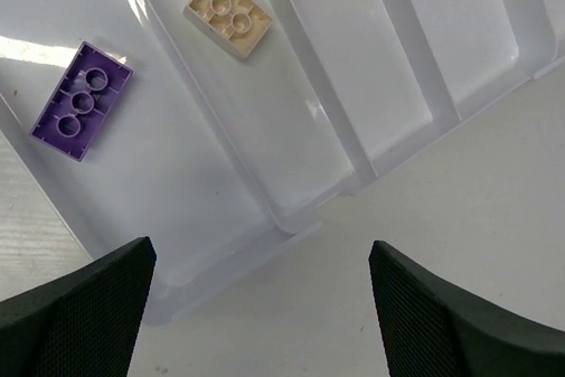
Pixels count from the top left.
Horizontal move in the image needed to bring the white tray located at (418,22) to the purple brick located at (78,107): left.
Vertical direction in the photo, the white tray located at (418,22) to the purple brick located at (78,107): down.
